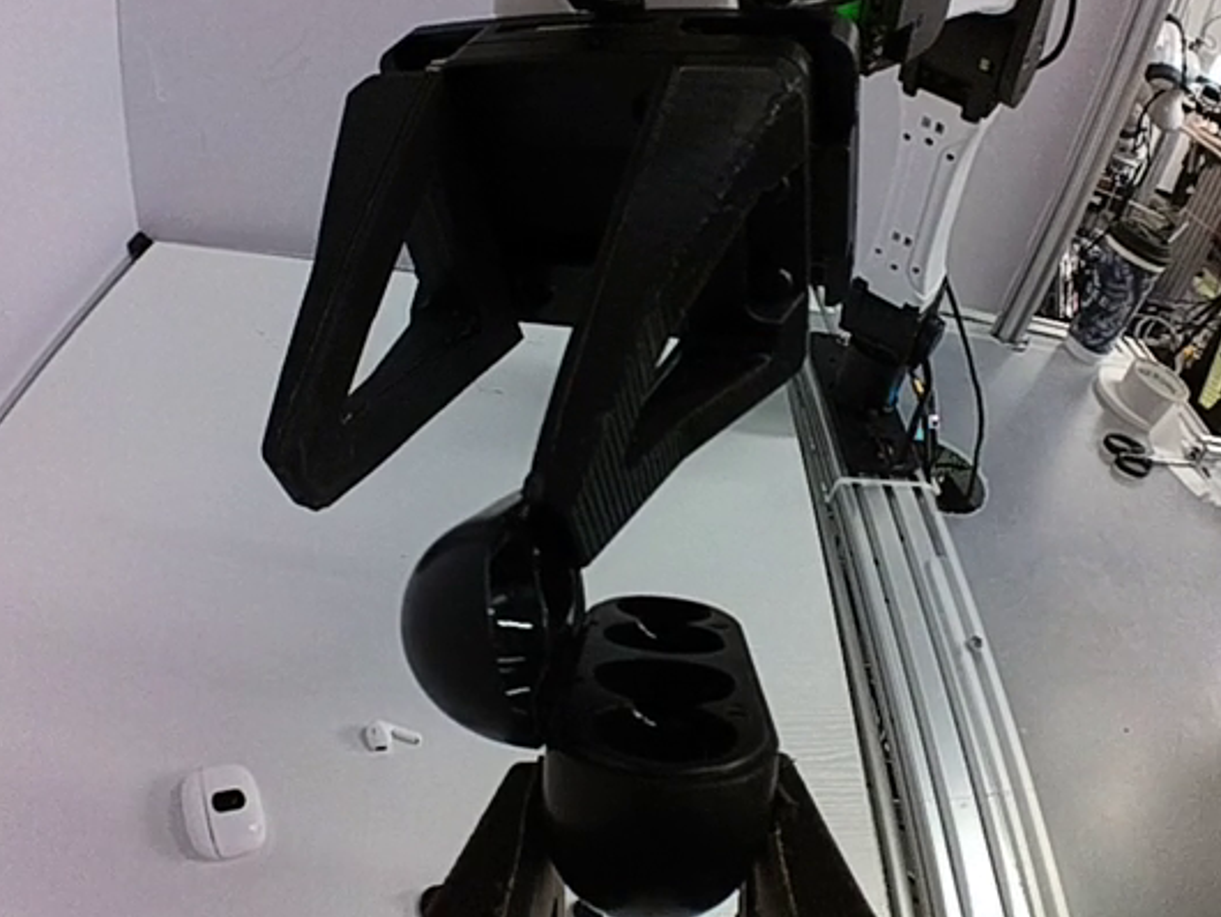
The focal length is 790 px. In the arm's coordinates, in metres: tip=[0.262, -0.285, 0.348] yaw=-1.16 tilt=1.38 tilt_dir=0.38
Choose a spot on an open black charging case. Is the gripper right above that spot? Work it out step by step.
Open black charging case: at (657, 754)
Spot straight below the gripper: (643, 797)
Error right in the image ≈ -0.004 m
Error up in the image ≈ -0.009 m (measured parallel to the ground, though from here the point appears above the landing spot)
Image right, in the arm's axes = (cos(yaw), sin(yaw)) = (cos(-1.16), sin(-1.16)) = (0.399, -0.917)
Image up, in the arm's axes = (-sin(yaw), cos(yaw)) = (0.917, 0.399)
Move = error right × image right + error up × image up = -0.004 × (0.399, -0.917) + (-0.009) × (0.917, 0.399) = (-0.010, 0.000) m
Goal = tip + move = (0.262, -0.285) + (-0.010, 0.000) = (0.252, -0.285) m
Length of the move = √((-0.010)² + 0.000²) = 0.010 m
Lined up (within 0.02 m)? 0.010 < 0.02, so yes
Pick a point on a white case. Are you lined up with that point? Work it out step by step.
White case: at (224, 807)
Spot straight below the gripper: (643, 797)
Error right in the image ≈ -0.179 m
Error up in the image ≈ 0.097 m
Image right, in the arm's axes = (cos(yaw), sin(yaw)) = (cos(-1.16), sin(-1.16)) = (0.399, -0.917)
Image up, in the arm's axes = (-sin(yaw), cos(yaw)) = (0.917, 0.399)
Move = error right × image right + error up × image up = -0.179 × (0.399, -0.917) + 0.097 × (0.917, 0.399) = (0.018, 0.203) m
Goal = tip + move = (0.262, -0.285) + (0.018, 0.203) = (0.280, -0.082) m
Length of the move = √(0.018² + 0.203²) = 0.204 m
Lined up (within 0.02 m)? 0.204 ≥ 0.02, so no
